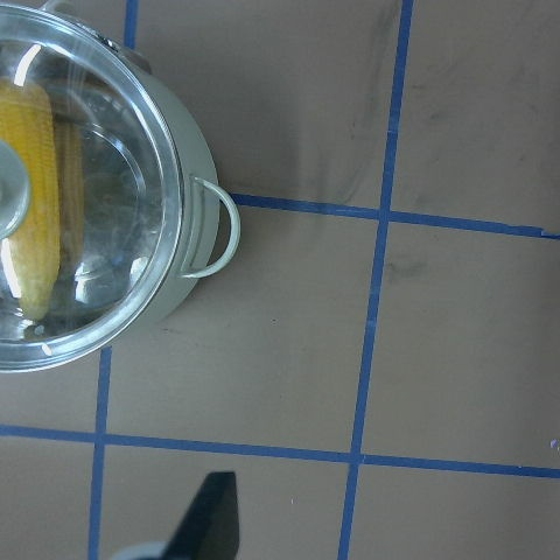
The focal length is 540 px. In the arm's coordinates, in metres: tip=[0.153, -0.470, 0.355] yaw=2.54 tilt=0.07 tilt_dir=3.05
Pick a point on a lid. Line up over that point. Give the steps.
Lid: at (81, 174)
Spot straight below the gripper: (349, 319)
Offset right in the picture: about -0.212 m
Offset up in the picture: about 0.129 m
Picture right, in the arm's axes = (cos(yaw), sin(yaw)) = (cos(2.54), sin(2.54)) = (-0.824, 0.566)
Picture up, in the arm's axes = (-sin(yaw), cos(yaw)) = (-0.566, -0.824)
Move = offset right * picture right + offset up * picture up = -0.212 * (-0.824, 0.566) + 0.129 * (-0.566, -0.824) = (0.102, -0.226) m
New position = tip + move = (0.153, -0.470) + (0.102, -0.226) = (0.255, -0.696) m
Distance to move = sqrt(0.102^2 + (-0.226)^2) = 0.248 m
Already lined up (within 0.02 m)? 0.248 >= 0.02, so no
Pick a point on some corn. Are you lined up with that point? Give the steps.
Corn: at (16, 113)
Spot straight below the gripper: (349, 319)
Offset right in the picture: about -0.241 m
Offset up in the picture: about 0.168 m
Picture right, in the arm's axes = (cos(yaw), sin(yaw)) = (cos(2.54), sin(2.54)) = (-0.824, 0.566)
Picture up, in the arm's axes = (-sin(yaw), cos(yaw)) = (-0.566, -0.824)
Move = offset right * picture right + offset up * picture up = -0.241 * (-0.824, 0.566) + 0.168 * (-0.566, -0.824) = (0.103, -0.275) m
New position = tip + move = (0.153, -0.470) + (0.103, -0.275) = (0.256, -0.745) m
Distance to move = sqrt(0.103^2 + (-0.275)^2) = 0.294 m
Lined up (within 0.02 m)? 0.294 >= 0.02, so no
